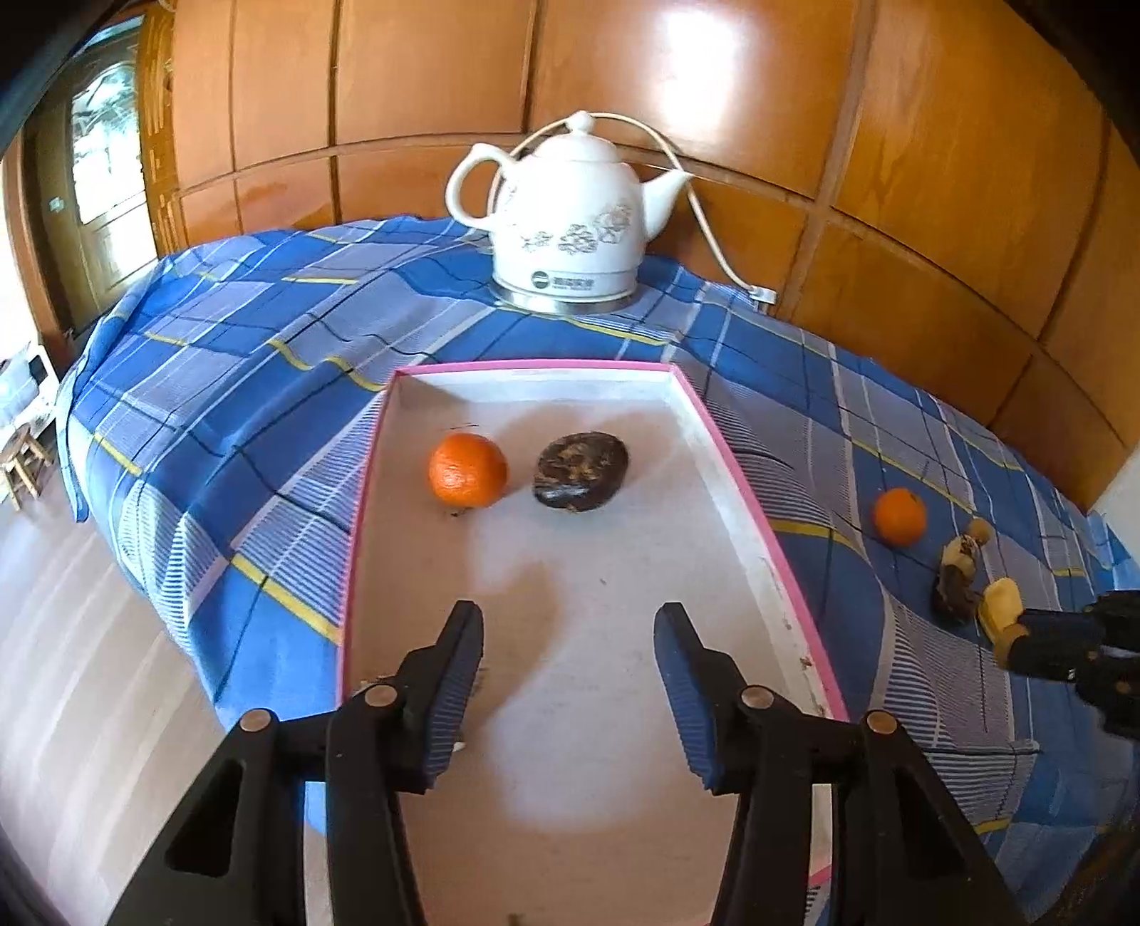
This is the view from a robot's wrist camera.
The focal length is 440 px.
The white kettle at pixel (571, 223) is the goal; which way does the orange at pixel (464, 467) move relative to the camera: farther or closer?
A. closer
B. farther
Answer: B
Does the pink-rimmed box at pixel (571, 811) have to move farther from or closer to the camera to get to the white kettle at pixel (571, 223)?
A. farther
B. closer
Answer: A
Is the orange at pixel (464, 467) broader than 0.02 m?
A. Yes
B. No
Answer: A
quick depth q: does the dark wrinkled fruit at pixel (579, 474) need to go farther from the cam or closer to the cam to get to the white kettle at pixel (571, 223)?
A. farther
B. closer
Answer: A
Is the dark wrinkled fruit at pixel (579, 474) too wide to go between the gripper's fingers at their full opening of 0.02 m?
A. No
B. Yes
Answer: B
